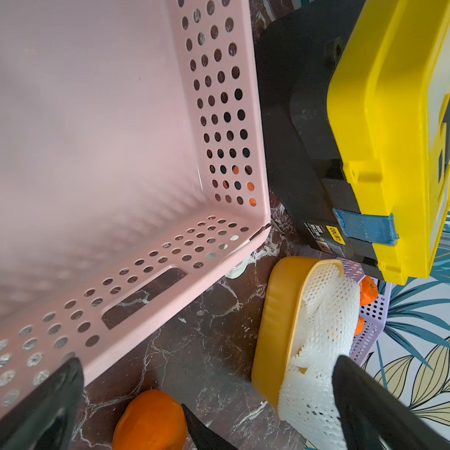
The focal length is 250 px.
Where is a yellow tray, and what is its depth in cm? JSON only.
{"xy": [291, 272], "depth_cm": 38.1}
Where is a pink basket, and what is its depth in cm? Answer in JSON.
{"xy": [56, 166], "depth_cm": 18.5}
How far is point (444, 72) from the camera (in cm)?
19.9
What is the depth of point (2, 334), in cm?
16.0
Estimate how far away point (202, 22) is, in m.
0.20
